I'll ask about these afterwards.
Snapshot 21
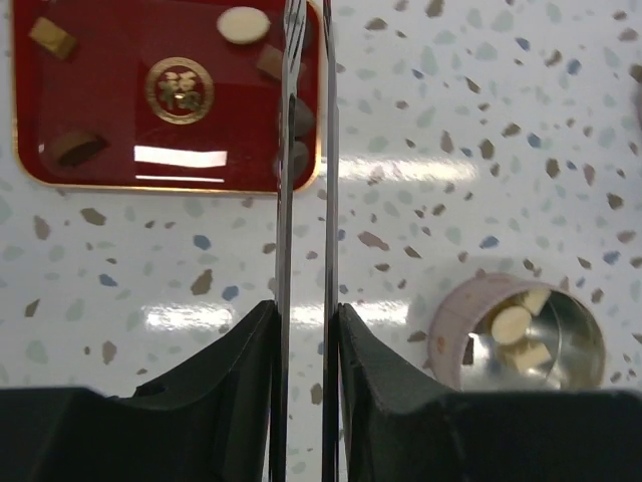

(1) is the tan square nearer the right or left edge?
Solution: Left.
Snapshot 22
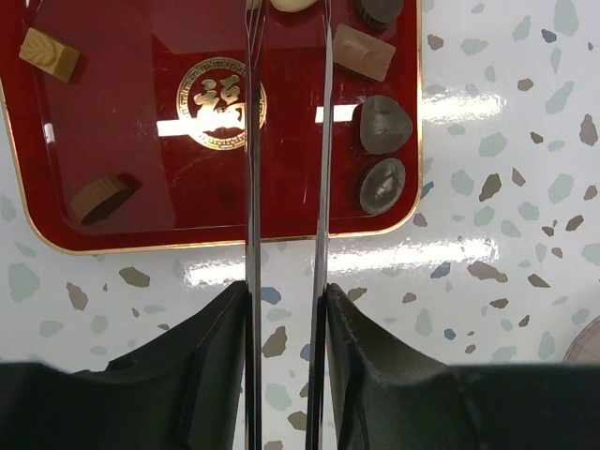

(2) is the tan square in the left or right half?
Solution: Left.
